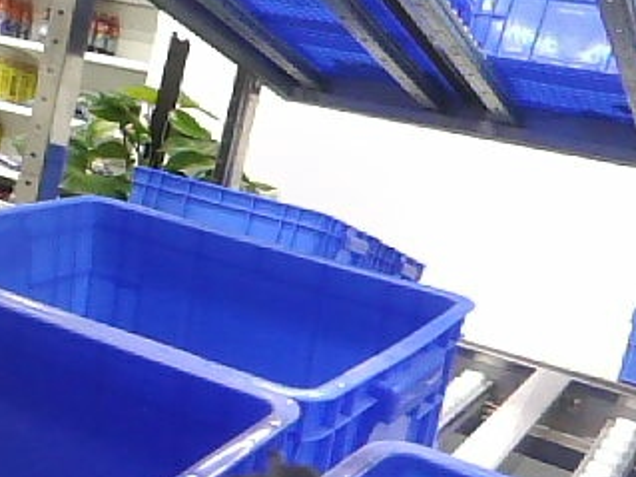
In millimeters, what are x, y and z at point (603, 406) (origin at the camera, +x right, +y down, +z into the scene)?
(325, 192, 1149)

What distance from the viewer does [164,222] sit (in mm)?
966

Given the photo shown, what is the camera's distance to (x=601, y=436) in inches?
42.57

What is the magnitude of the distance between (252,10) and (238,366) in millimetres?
1072

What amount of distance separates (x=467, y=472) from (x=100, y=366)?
0.236 meters

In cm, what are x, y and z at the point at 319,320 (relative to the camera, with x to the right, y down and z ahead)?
(0.2, 7.5, 89.7)

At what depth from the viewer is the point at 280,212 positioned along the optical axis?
67.20 inches

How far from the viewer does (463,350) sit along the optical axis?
1.215 metres

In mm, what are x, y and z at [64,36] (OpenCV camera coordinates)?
(-439, -349, 1695)

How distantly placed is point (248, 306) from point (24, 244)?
0.719 feet

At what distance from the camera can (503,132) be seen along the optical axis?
2.138 m

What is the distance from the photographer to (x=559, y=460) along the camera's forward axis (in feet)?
3.690

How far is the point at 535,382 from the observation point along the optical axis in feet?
3.632

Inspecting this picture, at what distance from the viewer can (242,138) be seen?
232.7 centimetres

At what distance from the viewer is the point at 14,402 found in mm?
646

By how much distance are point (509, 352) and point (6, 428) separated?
2.379ft

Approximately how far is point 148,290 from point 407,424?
1.105 ft
